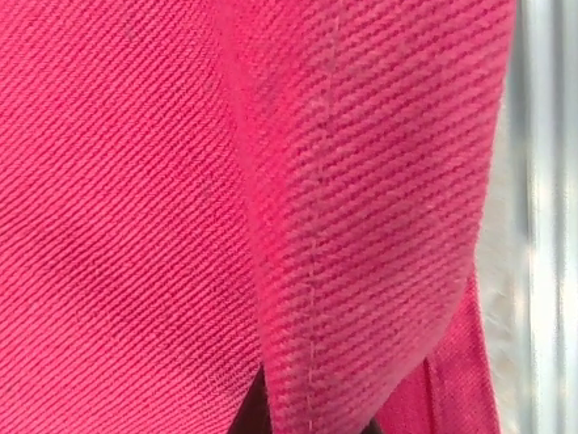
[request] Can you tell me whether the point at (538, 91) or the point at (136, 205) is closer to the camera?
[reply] point at (136, 205)
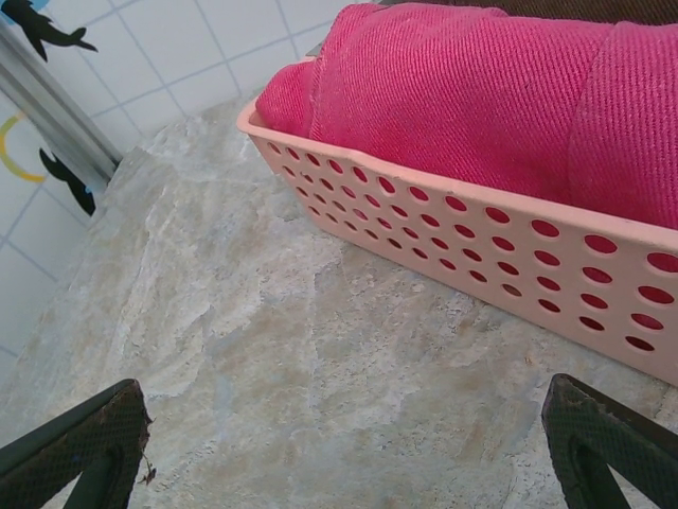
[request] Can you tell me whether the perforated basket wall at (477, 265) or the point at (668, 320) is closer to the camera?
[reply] point at (668, 320)
